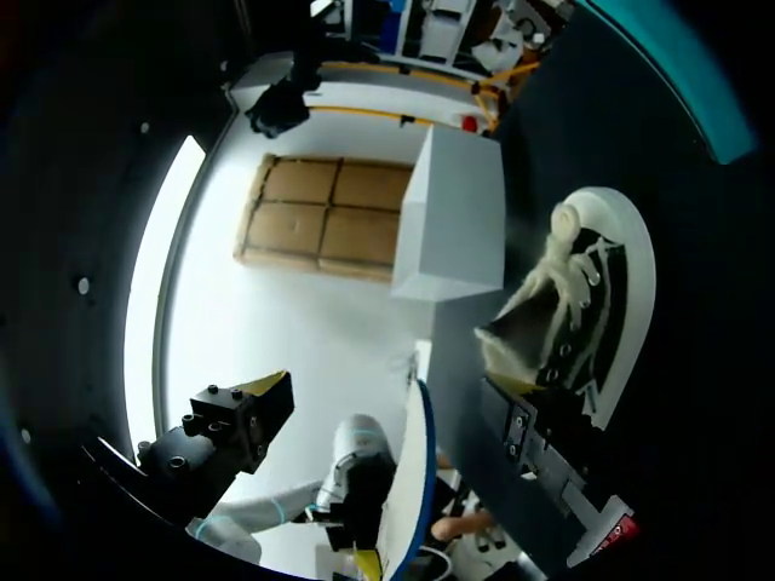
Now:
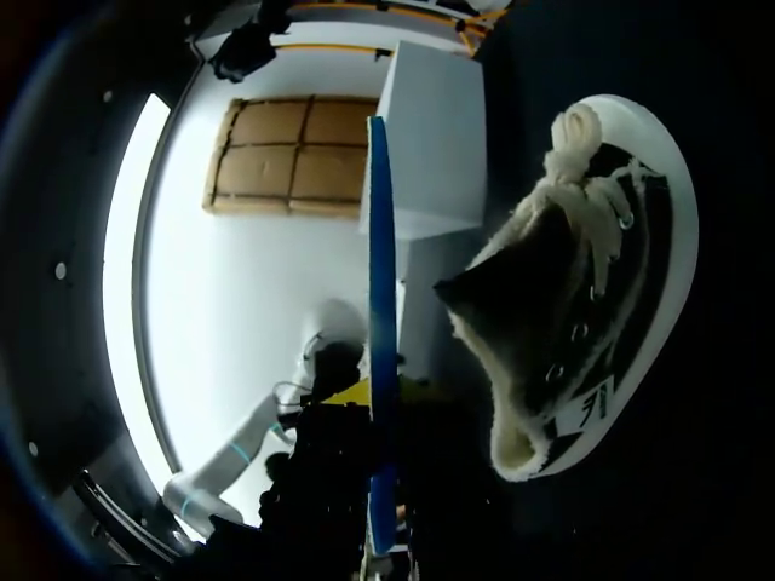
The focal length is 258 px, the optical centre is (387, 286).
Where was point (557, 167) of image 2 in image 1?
[552, 249]
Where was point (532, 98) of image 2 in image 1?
[541, 179]
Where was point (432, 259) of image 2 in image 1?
[459, 318]
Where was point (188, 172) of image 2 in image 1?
[220, 219]
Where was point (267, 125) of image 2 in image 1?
[298, 183]
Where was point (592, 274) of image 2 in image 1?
[570, 314]
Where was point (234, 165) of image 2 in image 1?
[265, 219]
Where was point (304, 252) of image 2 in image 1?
[331, 310]
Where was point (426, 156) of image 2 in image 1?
[458, 232]
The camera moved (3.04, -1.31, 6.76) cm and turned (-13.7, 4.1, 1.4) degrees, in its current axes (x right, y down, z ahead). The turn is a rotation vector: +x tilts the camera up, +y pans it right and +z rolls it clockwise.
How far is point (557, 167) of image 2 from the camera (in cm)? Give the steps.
In image 1: (552, 249)
Lens distortion: too large to triangulate
Estimated depth ≈ 9.0 cm
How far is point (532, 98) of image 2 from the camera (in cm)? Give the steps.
In image 1: (541, 179)
Lens distortion: too large to triangulate
Estimated depth ≈ 18.9 cm
